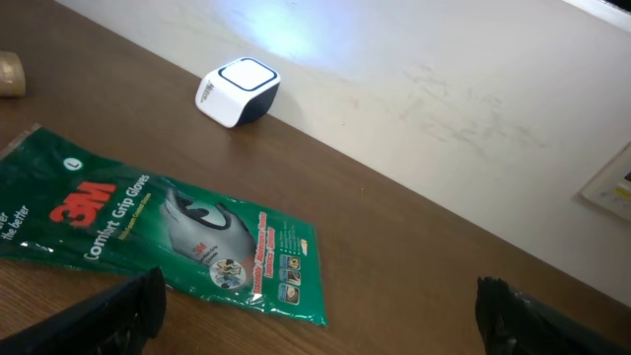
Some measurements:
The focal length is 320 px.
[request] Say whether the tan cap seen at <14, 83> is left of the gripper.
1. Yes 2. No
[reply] 1.
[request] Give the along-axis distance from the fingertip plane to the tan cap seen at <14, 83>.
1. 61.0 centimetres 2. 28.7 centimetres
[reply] 2.
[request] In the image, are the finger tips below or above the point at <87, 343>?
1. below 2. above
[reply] 2.
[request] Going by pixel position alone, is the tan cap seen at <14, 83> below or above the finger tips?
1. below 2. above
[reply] 2.
